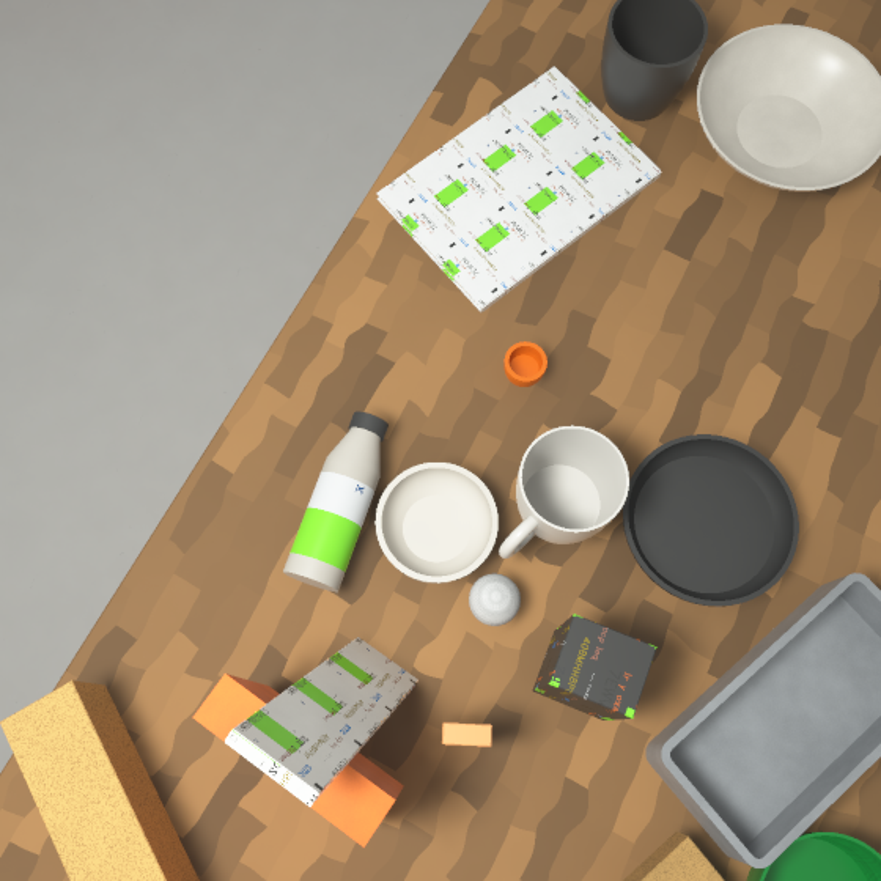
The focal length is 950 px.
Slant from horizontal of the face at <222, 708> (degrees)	0
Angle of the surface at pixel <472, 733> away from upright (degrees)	89
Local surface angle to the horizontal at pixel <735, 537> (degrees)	0
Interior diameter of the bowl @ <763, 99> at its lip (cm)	16.6
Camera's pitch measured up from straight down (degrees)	17
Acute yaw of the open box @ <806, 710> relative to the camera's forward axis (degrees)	50
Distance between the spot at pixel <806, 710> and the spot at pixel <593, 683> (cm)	20.9
